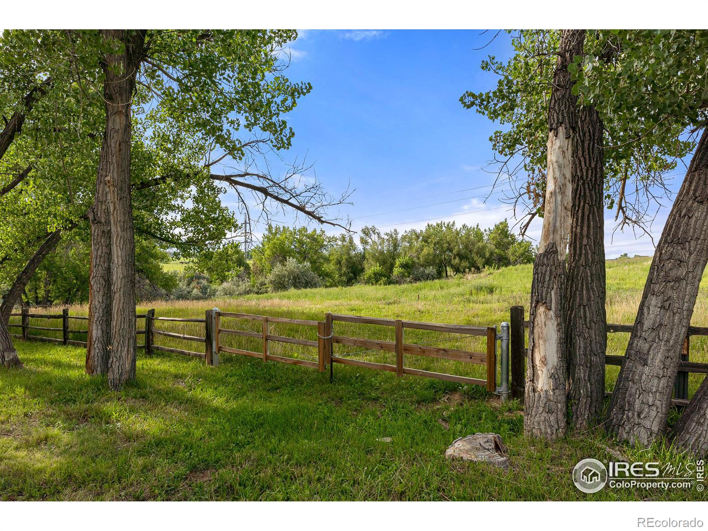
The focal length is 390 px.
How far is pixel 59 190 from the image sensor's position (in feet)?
30.4

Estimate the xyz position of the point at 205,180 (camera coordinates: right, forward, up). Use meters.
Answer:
(-4.52, 11.73, 2.59)

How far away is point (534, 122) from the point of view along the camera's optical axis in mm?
6750

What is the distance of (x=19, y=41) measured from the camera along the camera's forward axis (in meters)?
5.65

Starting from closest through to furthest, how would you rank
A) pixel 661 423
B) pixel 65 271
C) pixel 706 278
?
pixel 661 423 → pixel 706 278 → pixel 65 271

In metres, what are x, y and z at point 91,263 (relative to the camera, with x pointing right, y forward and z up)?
(-5.16, 7.60, 0.04)

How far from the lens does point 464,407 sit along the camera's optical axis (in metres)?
5.79

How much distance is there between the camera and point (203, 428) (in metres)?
5.27

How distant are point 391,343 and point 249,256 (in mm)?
3618

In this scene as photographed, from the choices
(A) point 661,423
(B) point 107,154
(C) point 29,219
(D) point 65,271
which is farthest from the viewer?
(D) point 65,271

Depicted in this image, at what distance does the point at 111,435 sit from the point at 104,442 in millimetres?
263

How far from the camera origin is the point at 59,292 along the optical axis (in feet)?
83.7

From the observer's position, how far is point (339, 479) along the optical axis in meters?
3.88

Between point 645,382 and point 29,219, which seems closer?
point 645,382

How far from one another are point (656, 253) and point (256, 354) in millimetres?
6914

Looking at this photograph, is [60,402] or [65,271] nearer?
[60,402]

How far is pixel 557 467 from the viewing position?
4.11m

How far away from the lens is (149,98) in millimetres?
9391

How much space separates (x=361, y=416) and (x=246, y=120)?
600 cm

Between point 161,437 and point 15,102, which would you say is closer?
point 161,437

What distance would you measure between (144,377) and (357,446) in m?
5.06

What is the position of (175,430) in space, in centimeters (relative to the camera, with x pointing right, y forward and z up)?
(-241, 521, -223)

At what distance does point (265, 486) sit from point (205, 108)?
271 inches
